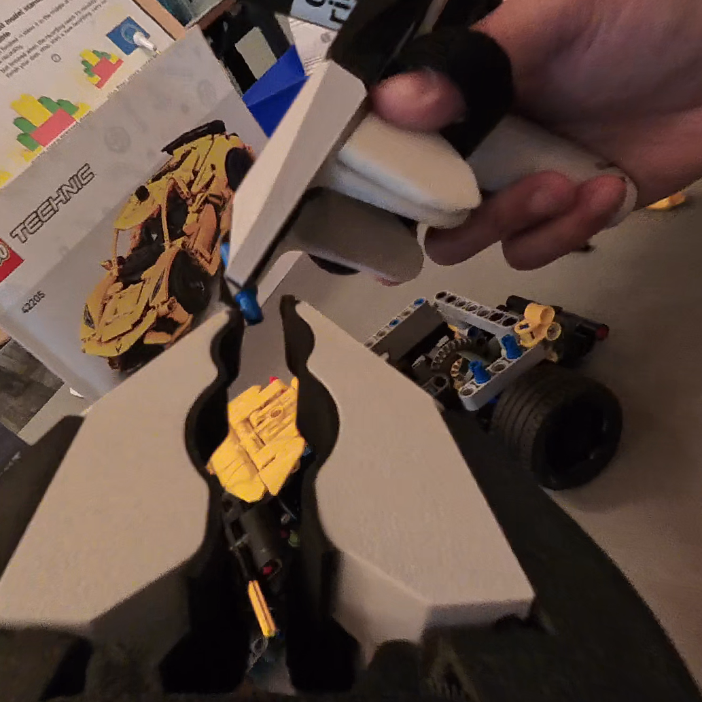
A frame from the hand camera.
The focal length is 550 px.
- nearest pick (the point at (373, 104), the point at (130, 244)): The point at (373, 104).
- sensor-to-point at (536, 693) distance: 6.0 cm.
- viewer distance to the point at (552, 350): 24.6 cm.
